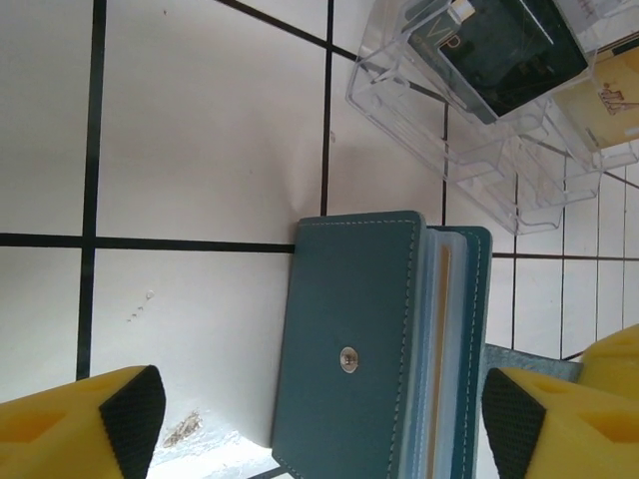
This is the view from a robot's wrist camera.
Input: If you measured from the camera, would the card holder at (358, 349) or the point at (534, 437) be closer? If something is missing from the image, reply "NOT_FOUND".
Output: The point at (534, 437) is closest.
Input: I want to know how far the point at (596, 381) is from the camera.
Output: Somewhere near 0.116 meters.
Input: The point at (296, 285) to the point at (278, 60), how far?
Output: About 0.100 meters apart.
